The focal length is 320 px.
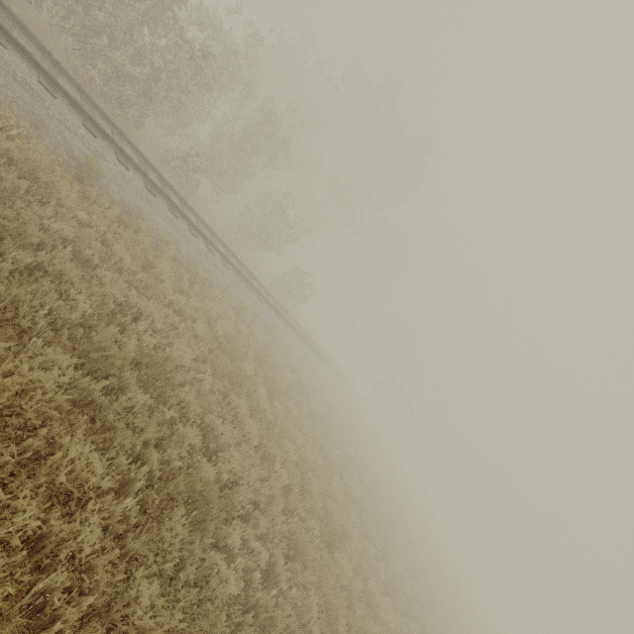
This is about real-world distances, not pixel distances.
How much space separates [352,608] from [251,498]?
3862mm

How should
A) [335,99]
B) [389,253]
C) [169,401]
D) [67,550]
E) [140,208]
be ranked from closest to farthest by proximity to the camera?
[67,550]
[169,401]
[140,208]
[335,99]
[389,253]

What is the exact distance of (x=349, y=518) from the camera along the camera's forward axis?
9836 millimetres

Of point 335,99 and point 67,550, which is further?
point 335,99

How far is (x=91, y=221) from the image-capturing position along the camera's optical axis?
253 inches

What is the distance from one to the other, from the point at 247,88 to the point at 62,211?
14225mm

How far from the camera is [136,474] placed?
4020mm

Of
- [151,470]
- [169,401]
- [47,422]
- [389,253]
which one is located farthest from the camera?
[389,253]

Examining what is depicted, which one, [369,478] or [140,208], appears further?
[369,478]

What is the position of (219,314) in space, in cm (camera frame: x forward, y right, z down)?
(1022, -315, -8)

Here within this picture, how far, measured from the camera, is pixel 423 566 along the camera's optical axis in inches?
612

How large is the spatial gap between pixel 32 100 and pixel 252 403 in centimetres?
818

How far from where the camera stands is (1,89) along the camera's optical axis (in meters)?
5.85

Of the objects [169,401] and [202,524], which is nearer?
[202,524]

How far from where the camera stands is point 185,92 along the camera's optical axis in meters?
11.8

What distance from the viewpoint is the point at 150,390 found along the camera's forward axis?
196 inches

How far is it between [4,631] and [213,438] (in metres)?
3.68

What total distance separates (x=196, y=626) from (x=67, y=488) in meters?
1.98

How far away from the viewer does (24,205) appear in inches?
174

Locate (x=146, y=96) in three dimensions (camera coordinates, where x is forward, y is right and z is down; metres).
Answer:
(11.41, -6.15, -7.94)

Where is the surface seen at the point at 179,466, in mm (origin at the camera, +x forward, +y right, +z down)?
(4879, -2112, 2295)

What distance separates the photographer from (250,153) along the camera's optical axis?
16.8 meters
